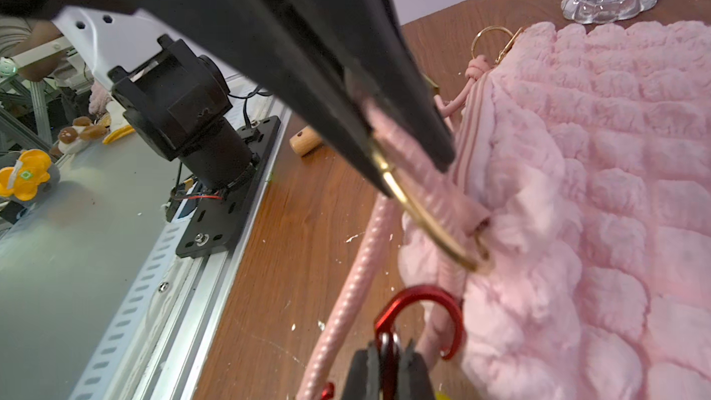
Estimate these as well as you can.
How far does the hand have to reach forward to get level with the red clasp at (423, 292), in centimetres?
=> Close to 1.0 cm.
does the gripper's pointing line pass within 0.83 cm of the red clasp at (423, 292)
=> no
